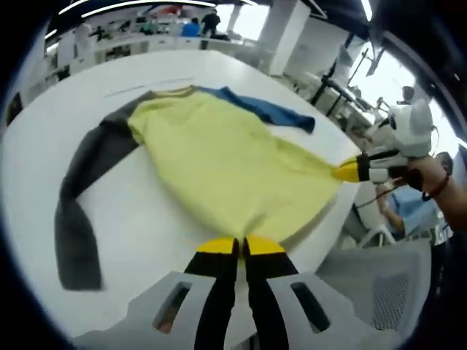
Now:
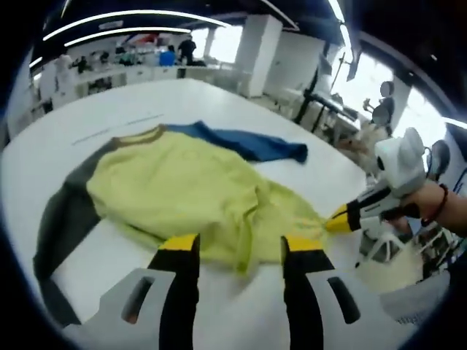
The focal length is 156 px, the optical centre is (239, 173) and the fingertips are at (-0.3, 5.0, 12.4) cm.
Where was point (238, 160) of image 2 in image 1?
[256, 119]
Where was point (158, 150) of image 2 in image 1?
[189, 104]
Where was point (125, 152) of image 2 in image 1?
[160, 102]
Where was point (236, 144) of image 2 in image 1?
[255, 107]
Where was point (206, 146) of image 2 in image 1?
[230, 105]
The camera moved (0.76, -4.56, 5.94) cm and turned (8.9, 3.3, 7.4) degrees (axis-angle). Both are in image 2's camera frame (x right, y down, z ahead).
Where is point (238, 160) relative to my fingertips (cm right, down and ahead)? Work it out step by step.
In image 1: (256, 119)
Lens distortion: too large to triangulate
Depth ~ 28.2 cm
Right of the camera = (x - centre x) * depth / focal length = (238 - 239) * 28.2 / 156 = -0.2 cm
Down from the camera = (y - centre y) * depth / focal length = (160 - 173) * 28.2 / 156 = -2.3 cm
From the fingertips = (right, down, depth) - fingertips = (-0.2, -2.3, 28.2) - (-0.3, 5.0, 12.4) = (0.1, -7.3, 15.8) cm
Between the fingers? no
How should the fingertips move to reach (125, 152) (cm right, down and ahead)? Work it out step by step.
In image 1: (160, 102)
Lens distortion: too large to triangulate
Depth ~ 23.1 cm
Right of the camera ~ -21.0 cm
Down from the camera ~ -3.9 cm
From the fingertips = (right, down, depth) - fingertips = (-21.0, -3.9, 23.1) - (-0.3, 5.0, 12.4) = (-20.7, -8.9, 10.7) cm
Between the fingers? no
